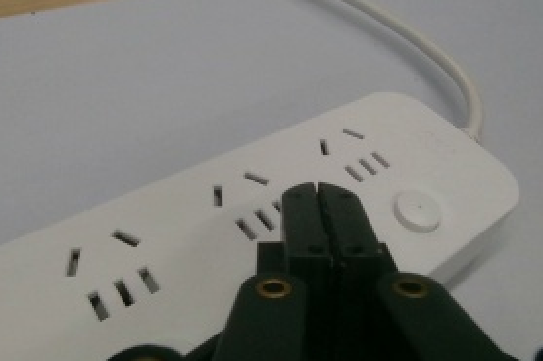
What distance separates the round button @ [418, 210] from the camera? About 12.9cm from the camera.
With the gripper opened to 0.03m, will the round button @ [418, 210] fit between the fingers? Yes
